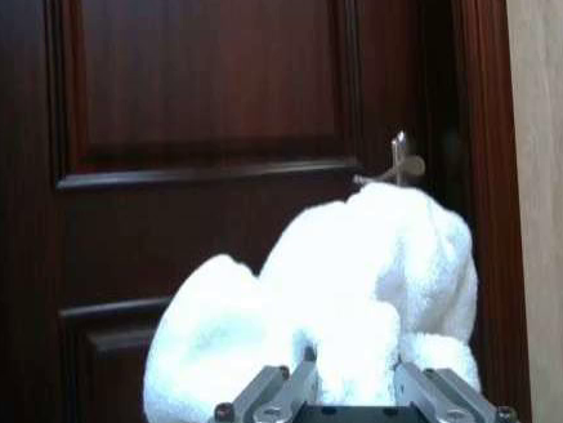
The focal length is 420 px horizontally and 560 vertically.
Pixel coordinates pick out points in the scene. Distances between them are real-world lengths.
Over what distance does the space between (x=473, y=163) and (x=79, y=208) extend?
1.861 feet

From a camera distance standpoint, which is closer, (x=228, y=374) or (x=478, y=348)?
(x=228, y=374)

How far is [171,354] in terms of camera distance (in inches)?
8.15

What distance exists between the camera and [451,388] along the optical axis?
148 mm

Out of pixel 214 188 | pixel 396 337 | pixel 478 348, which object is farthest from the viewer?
pixel 214 188

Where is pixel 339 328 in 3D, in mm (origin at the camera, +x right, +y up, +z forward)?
(27, -40, 190)

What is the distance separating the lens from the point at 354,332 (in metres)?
0.18

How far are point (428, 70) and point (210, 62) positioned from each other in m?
0.35

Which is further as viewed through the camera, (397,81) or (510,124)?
(397,81)

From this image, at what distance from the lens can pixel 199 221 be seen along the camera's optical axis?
2.111 ft

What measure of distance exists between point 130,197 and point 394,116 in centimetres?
42.1

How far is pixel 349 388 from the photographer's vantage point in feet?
0.57

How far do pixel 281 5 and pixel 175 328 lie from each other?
545 millimetres

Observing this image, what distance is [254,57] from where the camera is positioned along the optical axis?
662 mm

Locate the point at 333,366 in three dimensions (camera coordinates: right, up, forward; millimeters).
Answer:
(23, -51, 181)

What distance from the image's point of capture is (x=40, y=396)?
61.3 cm

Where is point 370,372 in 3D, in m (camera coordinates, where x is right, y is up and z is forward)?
(0.038, -0.051, 0.175)

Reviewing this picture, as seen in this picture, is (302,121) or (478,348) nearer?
(478,348)

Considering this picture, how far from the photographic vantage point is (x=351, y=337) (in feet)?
0.61

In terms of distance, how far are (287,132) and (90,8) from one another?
0.31m

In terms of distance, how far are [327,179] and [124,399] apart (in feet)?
1.26

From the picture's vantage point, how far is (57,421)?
2.013 feet

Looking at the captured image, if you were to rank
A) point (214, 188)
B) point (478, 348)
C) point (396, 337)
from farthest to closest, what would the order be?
point (214, 188) > point (478, 348) > point (396, 337)
